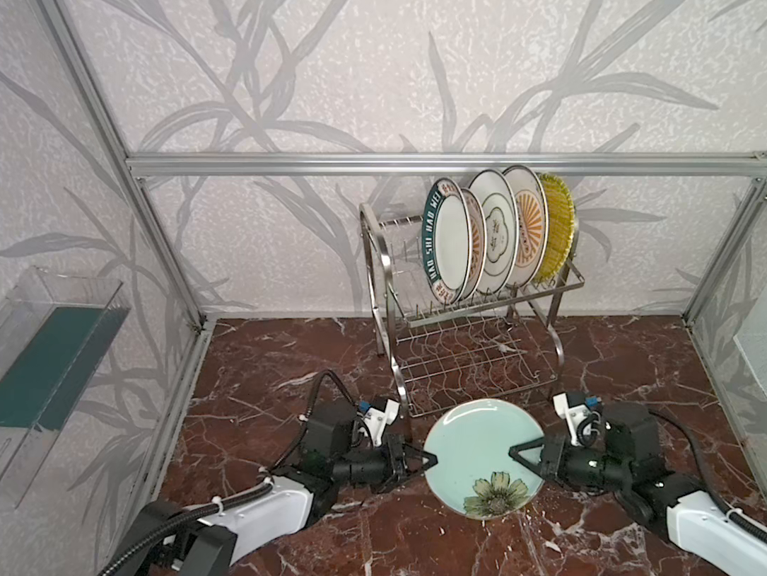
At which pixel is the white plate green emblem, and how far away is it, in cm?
(496, 194), 84.2 cm
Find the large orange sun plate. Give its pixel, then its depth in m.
(528, 196), 0.845 m
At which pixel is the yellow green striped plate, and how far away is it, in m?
(558, 207), 0.850 m
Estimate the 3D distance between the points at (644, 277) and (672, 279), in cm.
6.6
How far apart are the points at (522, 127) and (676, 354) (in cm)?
61.3
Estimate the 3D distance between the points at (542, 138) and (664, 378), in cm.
56.1
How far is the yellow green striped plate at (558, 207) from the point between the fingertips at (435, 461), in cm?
45.9
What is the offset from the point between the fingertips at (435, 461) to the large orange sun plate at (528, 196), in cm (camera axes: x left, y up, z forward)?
-15.2, 42.9, 0.1
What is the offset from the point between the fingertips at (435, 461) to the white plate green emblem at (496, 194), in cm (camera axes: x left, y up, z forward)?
-9.9, 43.2, -0.2
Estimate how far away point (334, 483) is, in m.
0.71
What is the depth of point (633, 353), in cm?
118.2
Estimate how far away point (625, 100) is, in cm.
90.7
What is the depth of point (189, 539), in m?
0.49
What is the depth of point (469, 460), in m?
0.83
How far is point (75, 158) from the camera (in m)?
0.86
